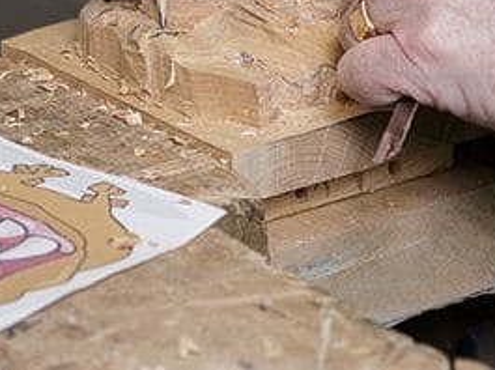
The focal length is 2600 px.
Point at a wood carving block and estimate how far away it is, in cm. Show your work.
Position in the image: (234, 77)
Endpoints: (10, 40), (469, 137)
Apparent size = √((469 - 10)² + (137 - 40)²) = 469 px
Physical size ≈ 17.5 cm
Distance from the camera = focal length × physical size / apparent size = 2600 × 17.5 / 469 = 97.0 cm
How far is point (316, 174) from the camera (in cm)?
95.0
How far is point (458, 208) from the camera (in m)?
0.99
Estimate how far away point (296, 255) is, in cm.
94.5
